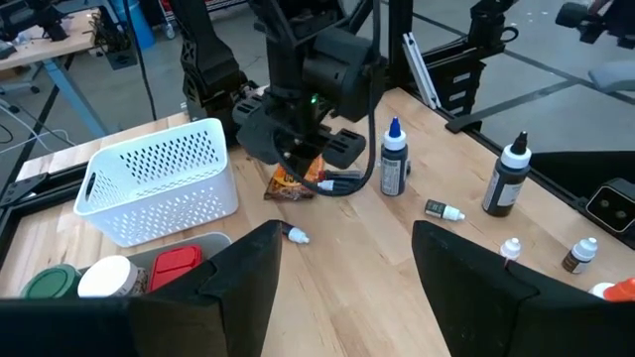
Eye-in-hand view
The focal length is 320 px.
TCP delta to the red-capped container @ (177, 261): Left: 15 cm / down: 13 cm / forward: 17 cm
